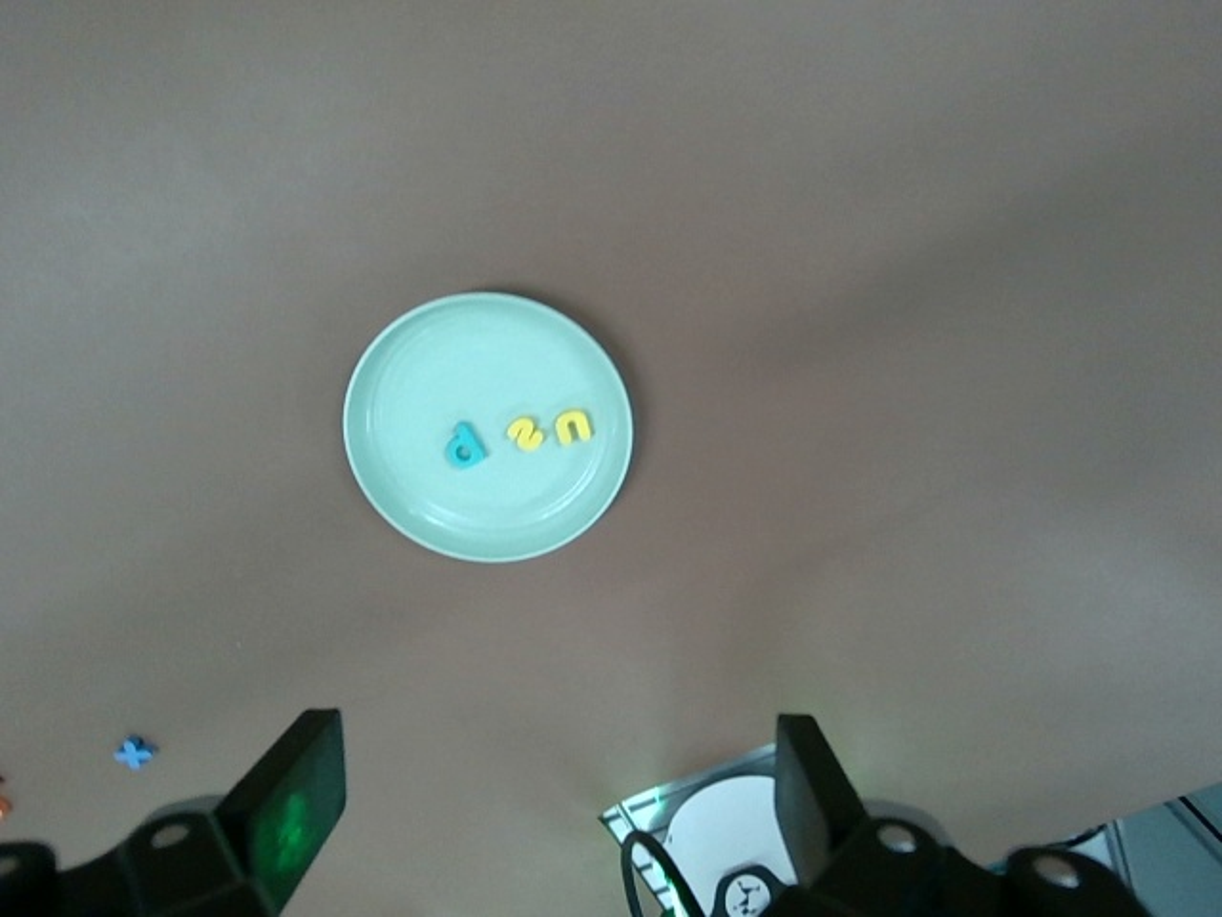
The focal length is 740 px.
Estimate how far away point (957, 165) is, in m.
0.483
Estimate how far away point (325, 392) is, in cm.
51.7
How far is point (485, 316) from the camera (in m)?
0.496
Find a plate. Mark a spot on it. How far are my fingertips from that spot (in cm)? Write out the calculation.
Where the fingertips would meet: pixel (566, 730), depth ≈ 16.4 cm
Plate: pixel (485, 409), depth ≈ 52.6 cm
Ahead = object depth - fingertip depth = 52.6 - 16.4 = 36.2 cm
Right of the fingertips ≈ -8.1 cm
Down from the fingertips ≈ -9.7 cm
Total distance = √(ahead² + right² + down²) = √(36.2² + (-8.1)² + (-9.7)²) = 38.3 cm
